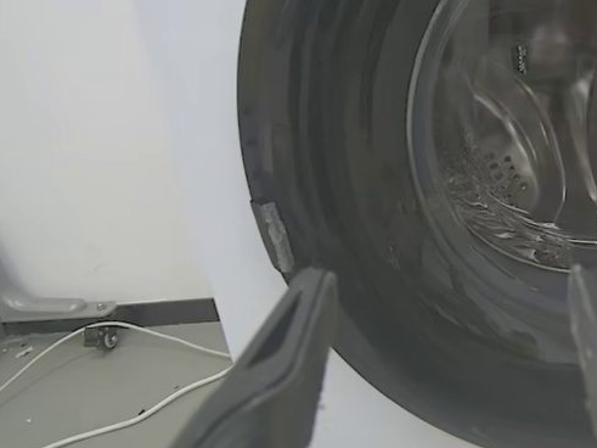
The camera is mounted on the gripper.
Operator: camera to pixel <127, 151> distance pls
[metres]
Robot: Around 1.108 m.
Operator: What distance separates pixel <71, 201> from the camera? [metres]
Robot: 1.184 m.
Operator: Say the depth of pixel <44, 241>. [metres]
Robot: I'd say 1.239 m.
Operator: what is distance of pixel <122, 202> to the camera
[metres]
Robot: The depth is 1.160 m.
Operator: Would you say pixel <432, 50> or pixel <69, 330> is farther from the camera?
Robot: Pixel <69, 330>, it's more distant.
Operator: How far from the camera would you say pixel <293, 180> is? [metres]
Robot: Roughly 0.372 m from the viewpoint.
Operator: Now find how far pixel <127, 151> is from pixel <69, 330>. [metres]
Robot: Around 0.411 m.
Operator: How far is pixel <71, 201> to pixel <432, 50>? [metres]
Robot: About 0.945 m.
